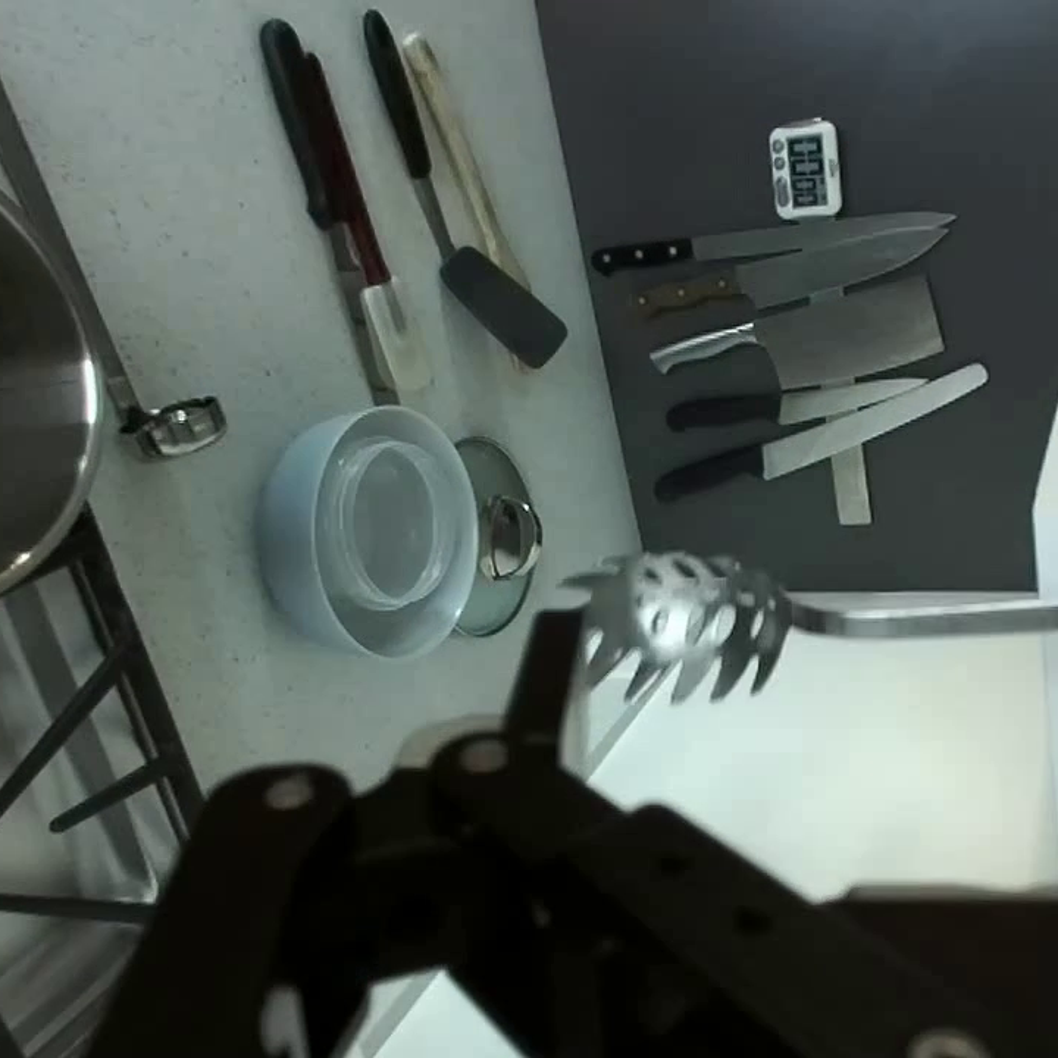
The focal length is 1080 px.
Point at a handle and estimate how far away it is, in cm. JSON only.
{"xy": [691, 479], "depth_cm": 118.1}
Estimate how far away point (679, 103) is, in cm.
106.3
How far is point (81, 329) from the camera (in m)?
0.440
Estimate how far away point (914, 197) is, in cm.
101.2
